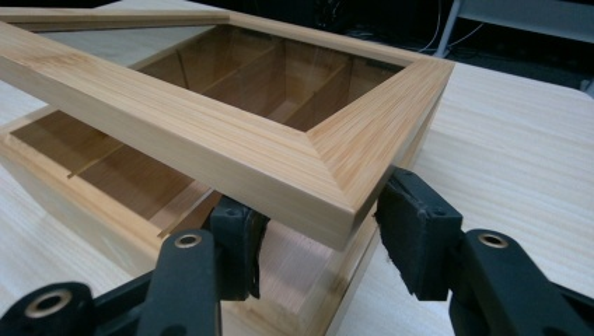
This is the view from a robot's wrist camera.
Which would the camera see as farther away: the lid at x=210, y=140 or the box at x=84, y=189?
The box
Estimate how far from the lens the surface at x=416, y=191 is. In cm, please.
Approx. 8.0 centimeters
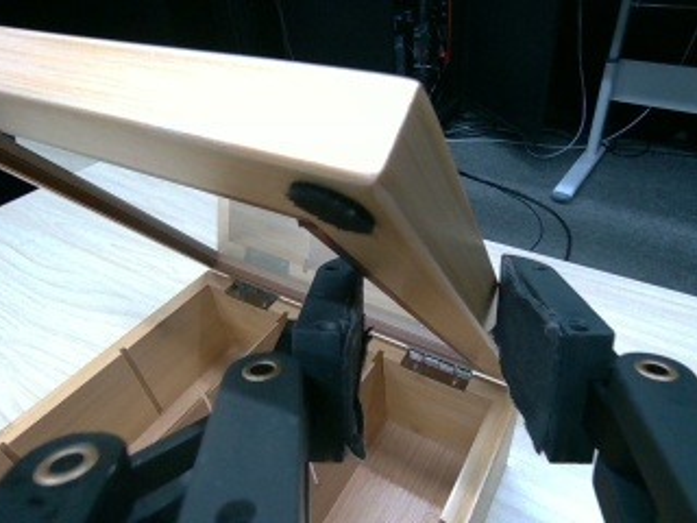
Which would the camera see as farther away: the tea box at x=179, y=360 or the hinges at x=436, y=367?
The tea box
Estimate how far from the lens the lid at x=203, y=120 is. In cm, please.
Approx. 6.0 centimeters
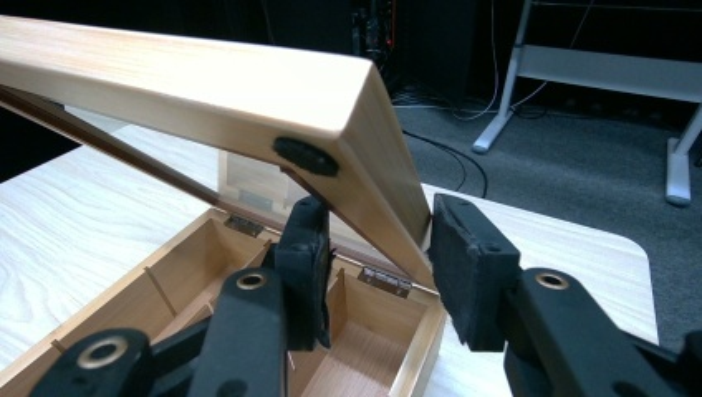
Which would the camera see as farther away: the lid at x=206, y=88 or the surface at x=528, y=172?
The surface at x=528, y=172
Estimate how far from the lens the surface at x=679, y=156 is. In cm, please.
Approx. 156.5 centimeters
